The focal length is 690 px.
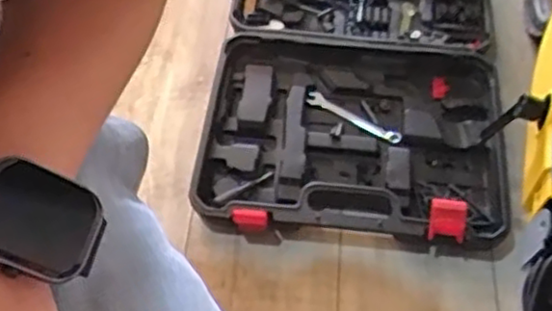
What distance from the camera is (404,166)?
0.91 m

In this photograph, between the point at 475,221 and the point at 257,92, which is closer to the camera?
the point at 475,221

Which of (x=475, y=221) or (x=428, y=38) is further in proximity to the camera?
(x=428, y=38)

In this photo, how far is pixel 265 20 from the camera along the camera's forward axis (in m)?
1.07

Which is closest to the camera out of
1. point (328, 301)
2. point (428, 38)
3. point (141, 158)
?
point (141, 158)

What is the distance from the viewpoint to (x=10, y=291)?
25.8 centimetres

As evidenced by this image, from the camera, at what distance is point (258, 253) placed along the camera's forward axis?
88.4cm

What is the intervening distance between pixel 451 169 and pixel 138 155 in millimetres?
617

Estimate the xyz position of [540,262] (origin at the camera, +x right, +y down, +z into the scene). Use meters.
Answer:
(0.229, 0.092, 0.587)

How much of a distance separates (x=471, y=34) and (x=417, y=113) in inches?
6.51

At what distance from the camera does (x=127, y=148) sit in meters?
0.41

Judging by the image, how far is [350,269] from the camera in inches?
33.33

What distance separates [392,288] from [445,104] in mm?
299

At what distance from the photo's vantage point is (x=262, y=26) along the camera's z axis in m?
1.05

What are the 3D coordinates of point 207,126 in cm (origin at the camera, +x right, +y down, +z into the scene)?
(-9.4, -4.0, 95.2)

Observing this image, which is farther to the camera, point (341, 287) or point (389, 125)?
point (389, 125)

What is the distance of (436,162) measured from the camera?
36.81 inches

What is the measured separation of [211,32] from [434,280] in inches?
19.59

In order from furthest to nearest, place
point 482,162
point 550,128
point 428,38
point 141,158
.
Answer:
point 428,38, point 482,162, point 550,128, point 141,158

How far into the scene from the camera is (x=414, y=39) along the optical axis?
40.44 inches

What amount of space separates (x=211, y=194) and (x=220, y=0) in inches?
13.77

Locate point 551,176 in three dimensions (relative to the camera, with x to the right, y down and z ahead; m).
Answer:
(0.247, 0.019, 0.607)

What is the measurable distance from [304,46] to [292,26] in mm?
60
